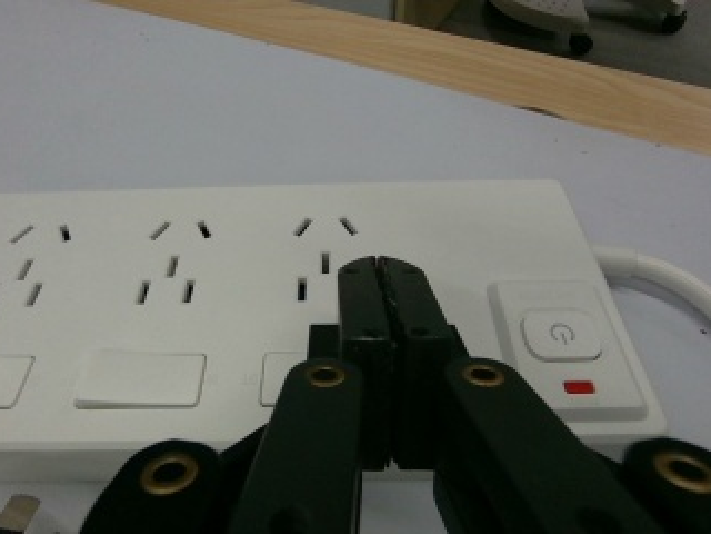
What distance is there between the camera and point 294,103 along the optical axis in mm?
232

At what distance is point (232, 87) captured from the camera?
0.792 feet

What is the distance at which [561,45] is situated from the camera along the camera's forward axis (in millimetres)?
1480

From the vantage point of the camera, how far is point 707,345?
14.8 cm

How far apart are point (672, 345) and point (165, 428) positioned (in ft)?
0.47

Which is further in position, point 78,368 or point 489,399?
point 78,368

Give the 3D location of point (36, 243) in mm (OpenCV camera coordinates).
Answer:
(-97, -7, 142)

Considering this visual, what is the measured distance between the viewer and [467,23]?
5.183ft

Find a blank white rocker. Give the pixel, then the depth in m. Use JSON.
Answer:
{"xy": [138, 379], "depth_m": 0.114}

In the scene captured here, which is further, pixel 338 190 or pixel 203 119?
pixel 203 119

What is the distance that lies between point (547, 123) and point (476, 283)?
0.12 m

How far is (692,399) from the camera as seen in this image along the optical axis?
13.8 centimetres

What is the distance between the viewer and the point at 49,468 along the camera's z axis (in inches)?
4.45

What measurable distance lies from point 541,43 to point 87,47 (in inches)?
59.75

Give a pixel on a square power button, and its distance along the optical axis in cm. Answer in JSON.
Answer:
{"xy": [563, 334], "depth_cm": 12.0}

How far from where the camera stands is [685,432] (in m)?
0.13

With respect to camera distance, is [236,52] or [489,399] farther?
[236,52]

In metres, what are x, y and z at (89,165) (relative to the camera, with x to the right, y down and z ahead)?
(-0.115, -0.044, 0.204)
